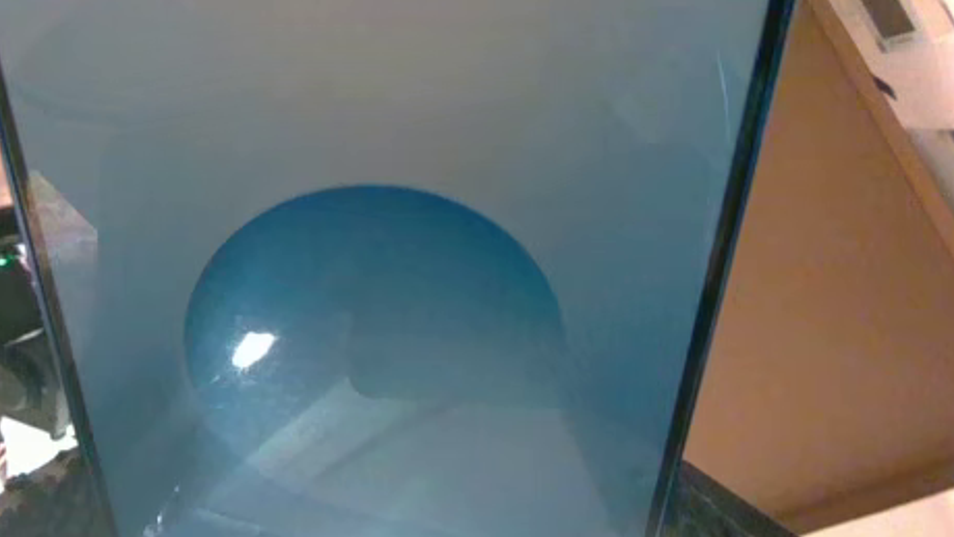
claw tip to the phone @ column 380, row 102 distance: 58 mm
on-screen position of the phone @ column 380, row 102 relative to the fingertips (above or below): above
